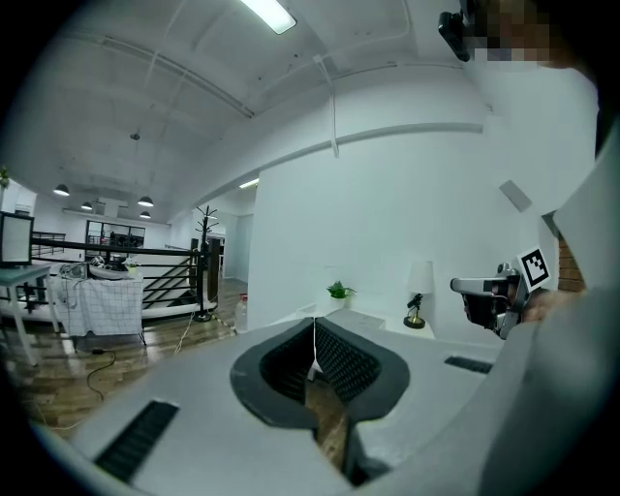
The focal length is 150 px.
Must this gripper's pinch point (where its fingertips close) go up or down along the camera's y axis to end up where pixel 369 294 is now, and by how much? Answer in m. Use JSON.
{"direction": "down", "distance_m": 0.290}

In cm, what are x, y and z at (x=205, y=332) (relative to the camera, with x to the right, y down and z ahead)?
(-142.3, 117.7, 154.9)

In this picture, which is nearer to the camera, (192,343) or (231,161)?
(192,343)

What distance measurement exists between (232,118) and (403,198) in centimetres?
324.2

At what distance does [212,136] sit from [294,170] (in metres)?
2.813

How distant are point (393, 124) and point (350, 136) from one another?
1.239 ft

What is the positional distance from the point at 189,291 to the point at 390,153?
14.680 ft

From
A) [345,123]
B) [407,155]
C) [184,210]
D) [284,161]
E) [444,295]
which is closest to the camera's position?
[444,295]

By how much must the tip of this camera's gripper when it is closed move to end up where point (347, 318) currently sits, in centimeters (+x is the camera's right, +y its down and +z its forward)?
(17.0, 30.9, 56.5)

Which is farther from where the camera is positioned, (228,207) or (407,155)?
(228,207)

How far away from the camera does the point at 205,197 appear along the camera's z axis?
8.714ft

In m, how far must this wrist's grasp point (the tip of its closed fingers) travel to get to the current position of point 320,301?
1.105

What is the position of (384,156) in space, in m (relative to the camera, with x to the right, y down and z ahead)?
(0.560, -0.690, 0.961)

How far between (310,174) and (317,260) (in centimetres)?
79.8

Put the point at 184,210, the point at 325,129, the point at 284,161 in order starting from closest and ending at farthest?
the point at 325,129 < the point at 284,161 < the point at 184,210

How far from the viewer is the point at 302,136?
52.88 inches

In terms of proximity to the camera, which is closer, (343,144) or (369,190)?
(369,190)

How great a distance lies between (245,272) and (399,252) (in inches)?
190.31

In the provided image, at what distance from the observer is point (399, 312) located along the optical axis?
0.830m

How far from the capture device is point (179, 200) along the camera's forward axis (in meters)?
3.789

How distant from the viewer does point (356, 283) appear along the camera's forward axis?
1.007 meters

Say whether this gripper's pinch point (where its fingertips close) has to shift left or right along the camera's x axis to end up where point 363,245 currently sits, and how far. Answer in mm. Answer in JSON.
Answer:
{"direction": "right", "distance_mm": 363}

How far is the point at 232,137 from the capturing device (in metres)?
2.290

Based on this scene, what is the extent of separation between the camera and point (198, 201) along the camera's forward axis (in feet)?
9.418

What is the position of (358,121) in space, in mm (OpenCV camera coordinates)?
(419, -1100, 1031)

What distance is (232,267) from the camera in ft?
16.332

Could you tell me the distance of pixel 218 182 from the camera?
227.5 centimetres
